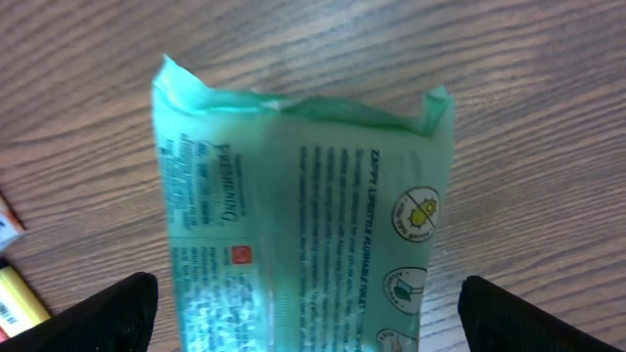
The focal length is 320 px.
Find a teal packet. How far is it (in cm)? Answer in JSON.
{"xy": [305, 177], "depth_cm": 7.2}
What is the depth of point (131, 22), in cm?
17.4
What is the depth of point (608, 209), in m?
0.17
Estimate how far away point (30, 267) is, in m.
0.22
